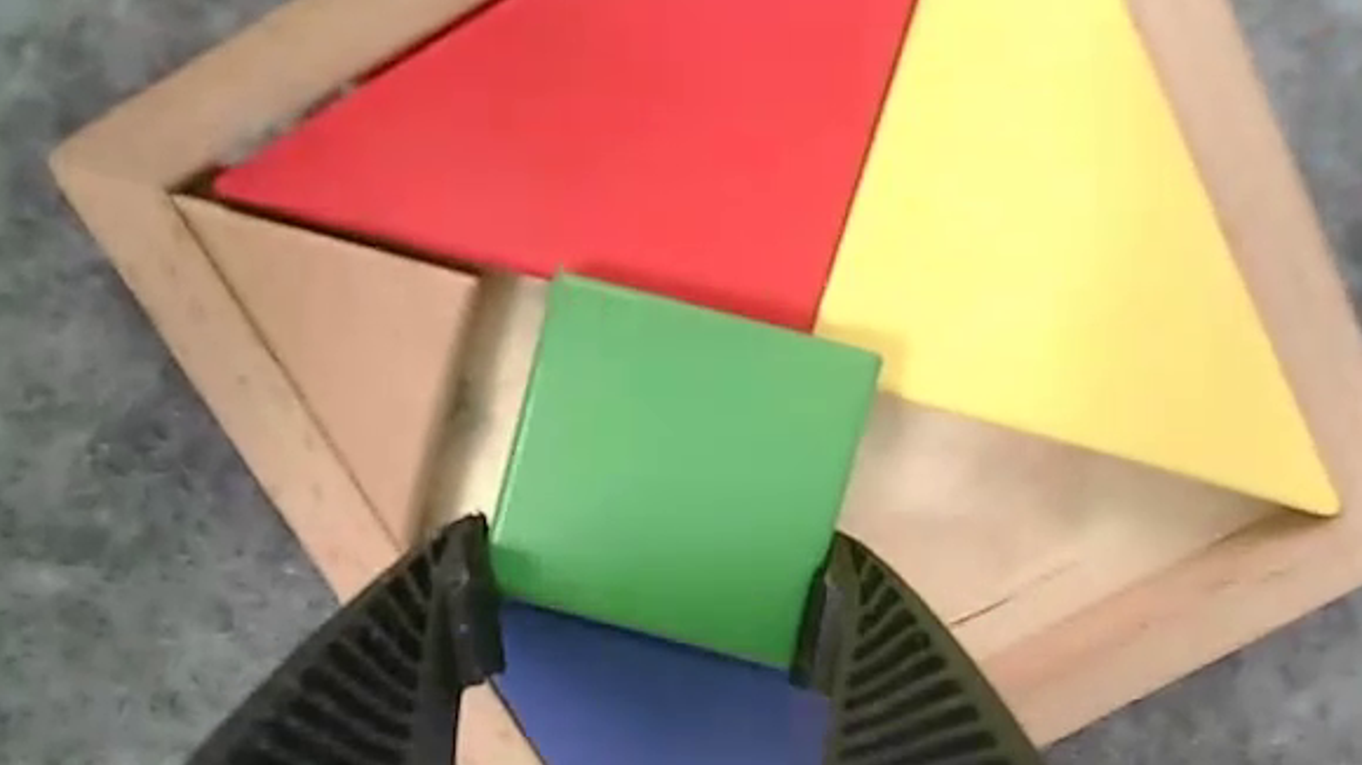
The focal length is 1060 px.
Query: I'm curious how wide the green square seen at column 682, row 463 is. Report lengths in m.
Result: 0.037
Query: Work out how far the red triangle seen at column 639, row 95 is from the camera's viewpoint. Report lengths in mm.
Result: 118
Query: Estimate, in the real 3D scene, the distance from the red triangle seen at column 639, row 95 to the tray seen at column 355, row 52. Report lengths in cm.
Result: 3.2
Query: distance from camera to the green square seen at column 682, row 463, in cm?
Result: 11.6
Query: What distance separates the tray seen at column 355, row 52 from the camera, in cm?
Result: 11.9
